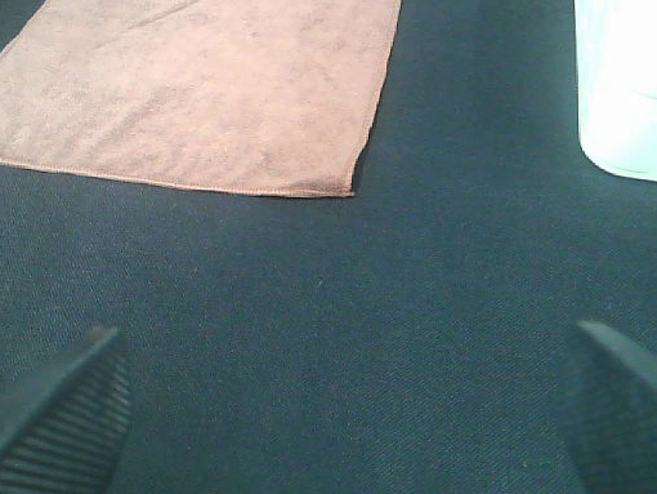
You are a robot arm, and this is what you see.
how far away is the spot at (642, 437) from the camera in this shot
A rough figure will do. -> ~95 millimetres.
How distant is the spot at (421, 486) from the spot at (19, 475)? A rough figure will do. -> ~294 millimetres.
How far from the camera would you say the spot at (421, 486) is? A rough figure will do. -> ~349 millimetres.
